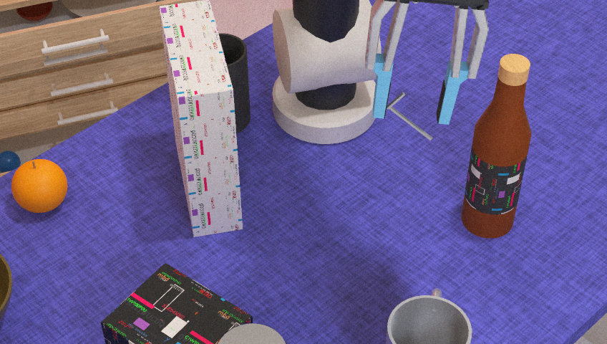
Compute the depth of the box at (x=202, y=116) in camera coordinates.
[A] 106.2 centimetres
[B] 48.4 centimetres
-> [A]
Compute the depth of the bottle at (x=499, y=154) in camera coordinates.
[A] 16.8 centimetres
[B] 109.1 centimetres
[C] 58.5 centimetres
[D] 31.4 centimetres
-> [B]
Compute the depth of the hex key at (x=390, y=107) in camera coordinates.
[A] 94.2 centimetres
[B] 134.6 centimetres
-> [A]
